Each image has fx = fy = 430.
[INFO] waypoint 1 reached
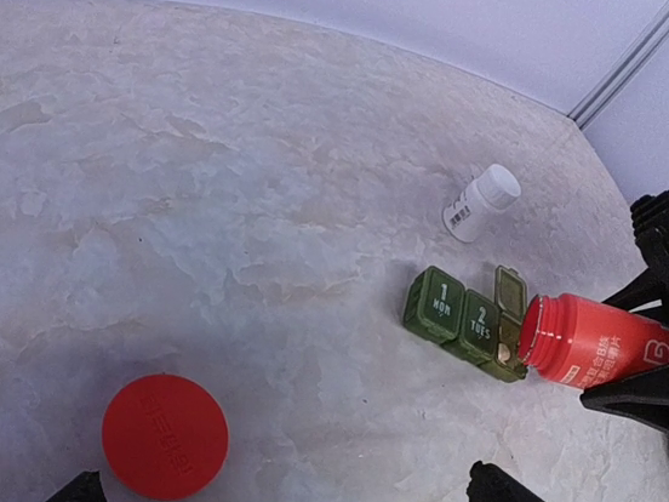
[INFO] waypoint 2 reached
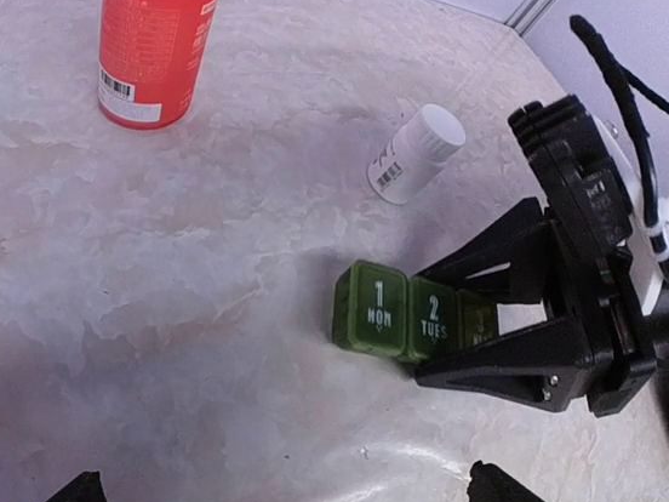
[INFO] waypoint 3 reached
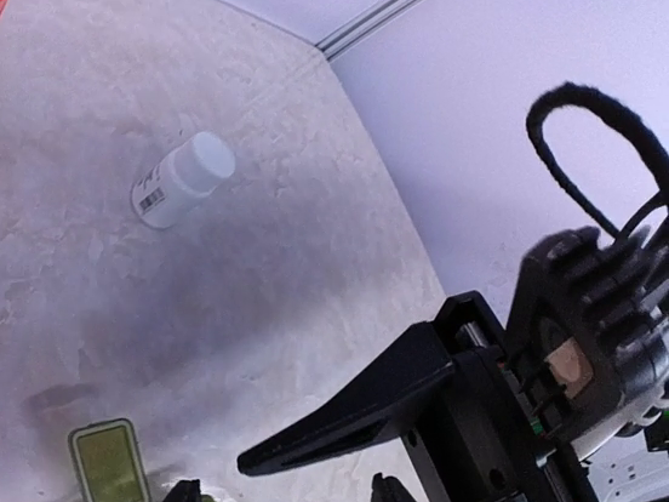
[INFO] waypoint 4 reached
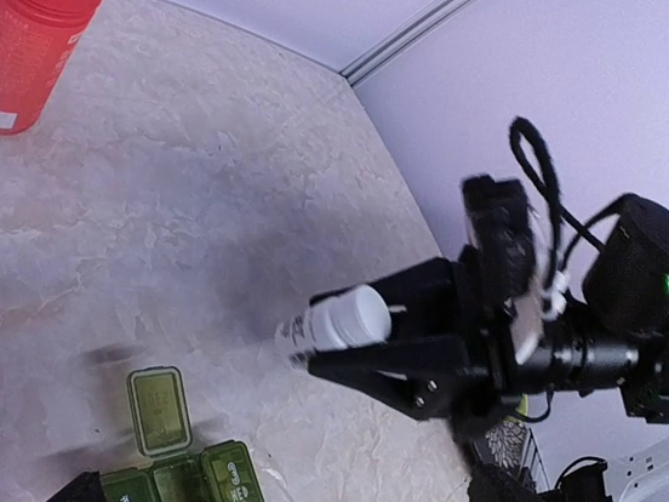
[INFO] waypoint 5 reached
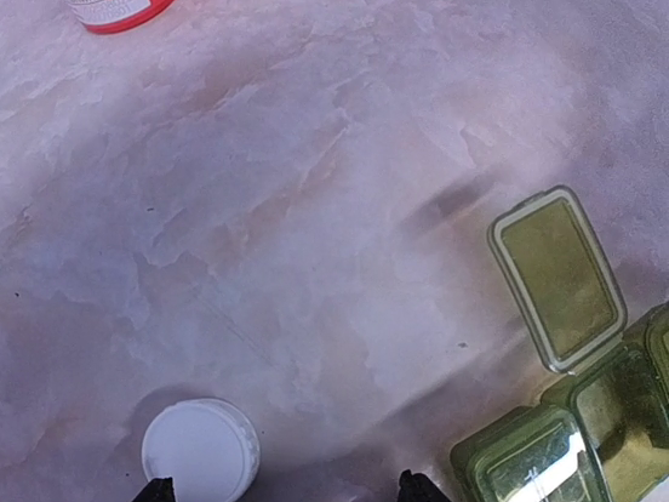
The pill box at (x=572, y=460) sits 6.8 cm from the gripper's fingertips.
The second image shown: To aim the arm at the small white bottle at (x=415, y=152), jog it 6.9 cm to the right and 5.8 cm up.
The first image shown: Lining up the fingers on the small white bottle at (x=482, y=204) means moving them 13.8 cm to the right and 1.9 cm up.
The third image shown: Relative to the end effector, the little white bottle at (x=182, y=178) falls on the left.
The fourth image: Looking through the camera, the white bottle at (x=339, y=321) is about 21.0 cm away.
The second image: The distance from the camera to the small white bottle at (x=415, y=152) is 21.0 cm.
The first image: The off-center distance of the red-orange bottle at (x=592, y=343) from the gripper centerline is 16.3 cm to the right.
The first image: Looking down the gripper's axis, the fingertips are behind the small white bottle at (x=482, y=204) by 20.4 cm.
